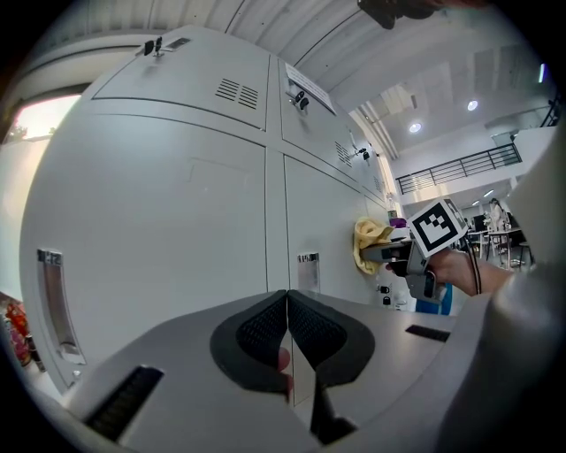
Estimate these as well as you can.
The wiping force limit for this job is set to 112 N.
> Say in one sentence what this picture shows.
A gripper's camera faces pale metal cabinets while another gripper on the right holds a yellow cloth against them.
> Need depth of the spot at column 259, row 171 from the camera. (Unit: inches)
I'd estimate 6.2 in.
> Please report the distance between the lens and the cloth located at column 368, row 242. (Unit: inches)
Close to 9.1 in.
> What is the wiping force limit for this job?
The wiping force limit is 112 N.
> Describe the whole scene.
A wide-angle view looks up at a row of pale metal cabinets with handles, vents and keys hanging from their locks. On the right, a person's arm is next to a second gripper carrying a black and white marker, with a yellow cloth at the cabinet surface. Behind it is a bright indoor space with ceiling lights, a dark railing and some furniture.
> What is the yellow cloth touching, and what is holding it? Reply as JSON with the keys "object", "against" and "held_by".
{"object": "yellow cloth", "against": "white cabinet", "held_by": "gripper with a black and white square marker"}
